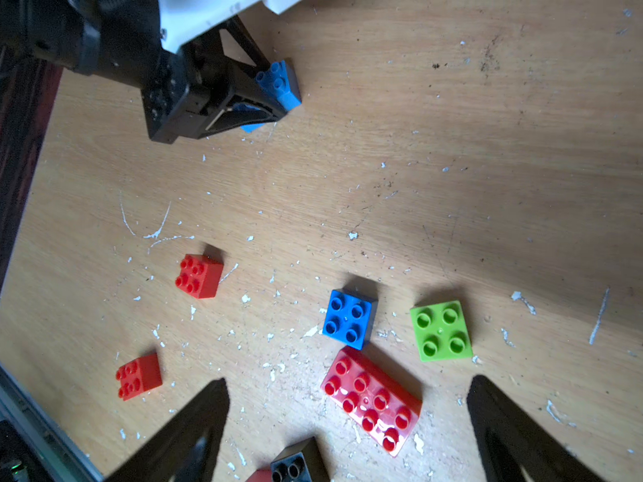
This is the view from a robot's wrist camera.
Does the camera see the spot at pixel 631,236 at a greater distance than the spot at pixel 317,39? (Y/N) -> N
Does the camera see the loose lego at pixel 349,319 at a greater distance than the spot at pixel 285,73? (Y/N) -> N
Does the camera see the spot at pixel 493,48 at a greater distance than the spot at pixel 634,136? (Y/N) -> Y
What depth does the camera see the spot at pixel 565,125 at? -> 16.1 centimetres
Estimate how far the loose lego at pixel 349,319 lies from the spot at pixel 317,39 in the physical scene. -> 23.5 centimetres
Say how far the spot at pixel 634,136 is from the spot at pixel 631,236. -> 5.6 centimetres
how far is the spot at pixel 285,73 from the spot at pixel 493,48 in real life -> 16.3 centimetres
